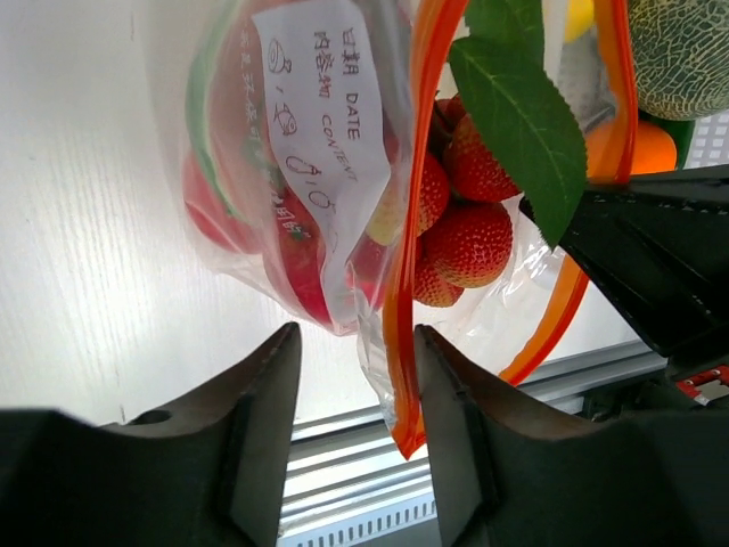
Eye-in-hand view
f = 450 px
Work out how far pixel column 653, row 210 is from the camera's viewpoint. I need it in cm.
15.5 centimetres.

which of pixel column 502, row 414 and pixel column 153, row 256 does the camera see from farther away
Pixel column 153, row 256.

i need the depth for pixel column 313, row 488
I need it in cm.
43.1 centimetres.

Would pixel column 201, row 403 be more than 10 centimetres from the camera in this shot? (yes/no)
No.

